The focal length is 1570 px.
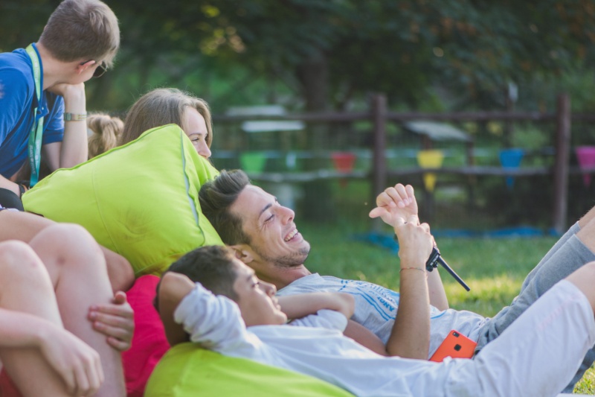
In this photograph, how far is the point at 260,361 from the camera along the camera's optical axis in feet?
13.1

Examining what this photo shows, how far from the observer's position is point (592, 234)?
5.40 metres

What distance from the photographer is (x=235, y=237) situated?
18.1 feet

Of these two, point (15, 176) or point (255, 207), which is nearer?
point (255, 207)

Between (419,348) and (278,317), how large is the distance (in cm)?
66

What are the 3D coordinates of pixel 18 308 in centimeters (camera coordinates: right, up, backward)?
(-69, -27, -390)

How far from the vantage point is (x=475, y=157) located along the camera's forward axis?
22.2 meters

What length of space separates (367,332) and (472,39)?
17.3m

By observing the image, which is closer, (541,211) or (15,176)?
(15,176)

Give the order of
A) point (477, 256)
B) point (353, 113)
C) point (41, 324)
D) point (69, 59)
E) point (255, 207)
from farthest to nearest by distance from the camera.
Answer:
point (353, 113)
point (477, 256)
point (69, 59)
point (255, 207)
point (41, 324)

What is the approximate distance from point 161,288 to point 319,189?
57.0 ft

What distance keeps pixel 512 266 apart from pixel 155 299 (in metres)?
10.3

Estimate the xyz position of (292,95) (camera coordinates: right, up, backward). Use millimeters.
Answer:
(-128, 2715, -41437)

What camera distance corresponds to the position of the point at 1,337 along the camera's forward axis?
3.73 meters

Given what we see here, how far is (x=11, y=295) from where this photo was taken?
3.93 metres

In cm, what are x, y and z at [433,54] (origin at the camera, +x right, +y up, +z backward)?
(194, 204, -2222)

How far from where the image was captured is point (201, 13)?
21.6m

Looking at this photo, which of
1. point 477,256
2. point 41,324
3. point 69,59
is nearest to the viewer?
point 41,324

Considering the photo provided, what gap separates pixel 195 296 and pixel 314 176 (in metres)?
17.3

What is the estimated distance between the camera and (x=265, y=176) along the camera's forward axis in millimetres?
20937

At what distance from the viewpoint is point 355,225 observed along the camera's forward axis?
21125mm

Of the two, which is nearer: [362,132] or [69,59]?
[69,59]

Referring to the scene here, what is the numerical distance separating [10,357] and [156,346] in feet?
2.96
